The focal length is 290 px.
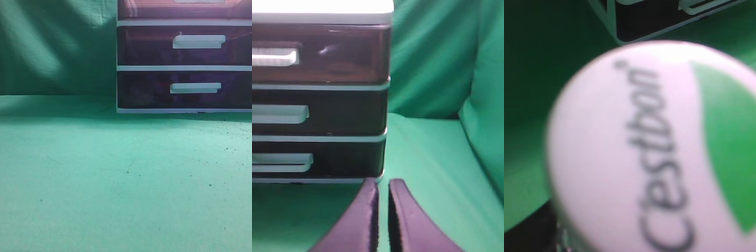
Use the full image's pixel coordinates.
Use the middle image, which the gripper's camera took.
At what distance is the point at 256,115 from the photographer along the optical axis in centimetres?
40.5

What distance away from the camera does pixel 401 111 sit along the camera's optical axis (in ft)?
2.449

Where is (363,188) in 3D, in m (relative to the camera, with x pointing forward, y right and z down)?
(0.106, -0.005, 0.023)

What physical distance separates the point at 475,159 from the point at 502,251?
200mm

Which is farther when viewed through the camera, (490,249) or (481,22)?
(481,22)

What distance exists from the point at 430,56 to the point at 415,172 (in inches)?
11.52

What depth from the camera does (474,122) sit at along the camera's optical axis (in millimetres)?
654

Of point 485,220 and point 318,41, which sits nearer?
point 318,41

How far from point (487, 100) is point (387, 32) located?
1.129ft

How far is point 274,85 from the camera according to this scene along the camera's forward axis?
38.3cm

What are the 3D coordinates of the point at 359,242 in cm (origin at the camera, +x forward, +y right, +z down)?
(7.3, -0.5, 2.9)

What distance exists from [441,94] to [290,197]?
0.437 meters

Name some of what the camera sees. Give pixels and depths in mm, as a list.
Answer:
- white bar handle [252,56]: 351 mm
- drawer [294,53]: 355 mm

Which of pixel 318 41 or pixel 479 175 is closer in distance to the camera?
pixel 318 41

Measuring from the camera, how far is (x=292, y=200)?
0.475 metres

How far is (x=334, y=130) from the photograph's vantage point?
0.433 meters

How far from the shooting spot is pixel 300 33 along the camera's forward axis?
34.4 centimetres

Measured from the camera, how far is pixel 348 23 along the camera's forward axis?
0.342m
